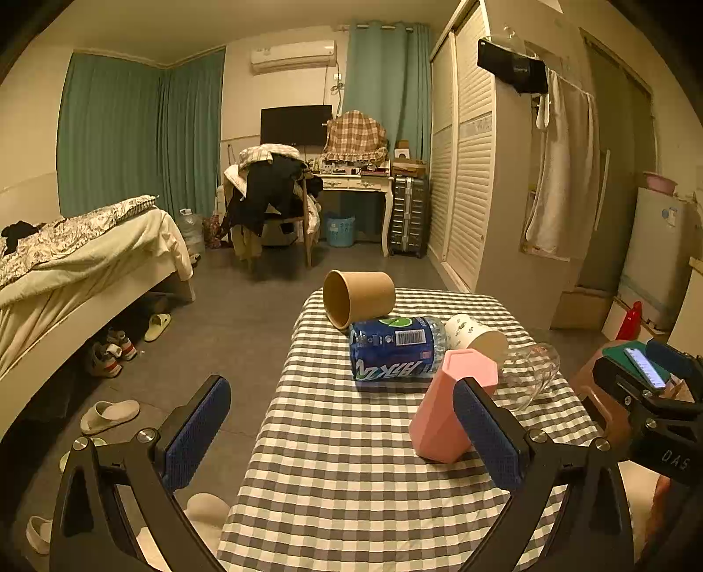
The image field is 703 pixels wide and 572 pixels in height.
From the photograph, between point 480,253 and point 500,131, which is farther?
point 480,253

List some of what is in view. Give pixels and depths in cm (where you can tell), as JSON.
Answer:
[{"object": "white paper cup", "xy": [477, 337], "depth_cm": 28.3}, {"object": "pink cup", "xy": [448, 405]}, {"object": "plastic bottle", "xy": [396, 352], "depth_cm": 28.7}, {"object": "clear glass cup", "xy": [530, 374]}, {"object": "brown cardboard cup", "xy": [358, 299], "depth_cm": 38.1}]

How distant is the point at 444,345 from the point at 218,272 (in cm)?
205.4

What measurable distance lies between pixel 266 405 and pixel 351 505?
80.5 centimetres

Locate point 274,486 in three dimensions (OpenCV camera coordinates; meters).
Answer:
(-0.057, 0.157, 0.185)

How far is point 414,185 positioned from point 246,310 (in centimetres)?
169.2

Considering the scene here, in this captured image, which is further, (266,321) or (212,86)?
(212,86)

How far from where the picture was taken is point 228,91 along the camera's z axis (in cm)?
222.3

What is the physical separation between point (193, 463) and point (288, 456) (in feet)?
0.560

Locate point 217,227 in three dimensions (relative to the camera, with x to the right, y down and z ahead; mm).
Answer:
(-1289, -765, 2536)

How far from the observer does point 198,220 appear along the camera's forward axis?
7.944 ft

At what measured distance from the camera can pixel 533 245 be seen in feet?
3.645

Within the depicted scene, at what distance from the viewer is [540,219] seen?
1.032m

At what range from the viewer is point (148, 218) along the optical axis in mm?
1031

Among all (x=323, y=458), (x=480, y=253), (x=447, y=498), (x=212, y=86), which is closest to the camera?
(x=447, y=498)

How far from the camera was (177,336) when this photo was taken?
1219 mm

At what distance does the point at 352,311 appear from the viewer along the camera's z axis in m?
0.378

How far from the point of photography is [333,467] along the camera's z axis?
208 millimetres
